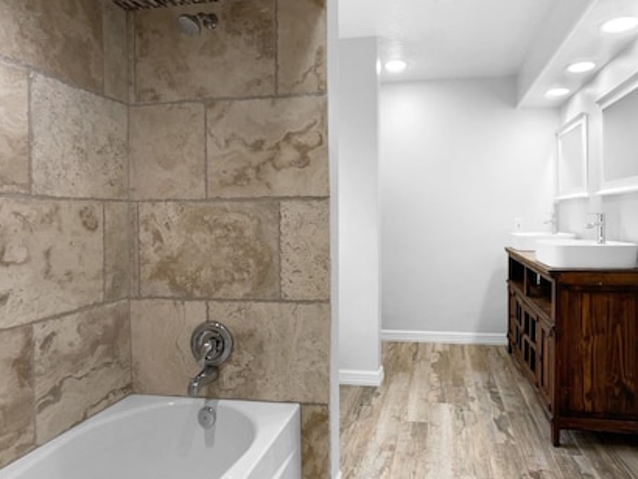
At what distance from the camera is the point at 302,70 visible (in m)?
2.23

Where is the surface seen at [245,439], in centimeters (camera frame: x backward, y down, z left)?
(-209, 71, 26)

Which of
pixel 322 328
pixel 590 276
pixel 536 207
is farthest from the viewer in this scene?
pixel 536 207

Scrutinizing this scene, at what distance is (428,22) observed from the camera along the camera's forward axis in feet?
13.4

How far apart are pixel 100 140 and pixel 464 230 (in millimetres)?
4085

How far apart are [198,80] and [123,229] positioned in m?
0.63

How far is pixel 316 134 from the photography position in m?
2.22

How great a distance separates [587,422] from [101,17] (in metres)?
2.81

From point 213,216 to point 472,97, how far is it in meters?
3.95

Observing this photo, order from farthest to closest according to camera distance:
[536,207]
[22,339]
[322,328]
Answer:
[536,207] > [322,328] > [22,339]

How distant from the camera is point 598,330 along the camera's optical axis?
300 centimetres

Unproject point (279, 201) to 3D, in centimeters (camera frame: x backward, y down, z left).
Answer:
(-224, -14, 15)

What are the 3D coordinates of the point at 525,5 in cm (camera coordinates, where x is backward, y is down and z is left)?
(-379, -140, -123)

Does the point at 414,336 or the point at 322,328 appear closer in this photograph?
the point at 322,328

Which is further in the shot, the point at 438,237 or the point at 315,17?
the point at 438,237

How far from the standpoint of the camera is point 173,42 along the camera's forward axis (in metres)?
2.31

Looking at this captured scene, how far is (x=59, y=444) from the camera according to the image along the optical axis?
180 cm

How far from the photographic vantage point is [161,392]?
2.32 meters

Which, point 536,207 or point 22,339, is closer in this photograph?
point 22,339

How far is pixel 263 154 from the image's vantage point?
2251mm

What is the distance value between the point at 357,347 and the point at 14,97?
2977 millimetres

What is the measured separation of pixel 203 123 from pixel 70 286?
2.53ft

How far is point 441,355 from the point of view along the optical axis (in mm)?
5116
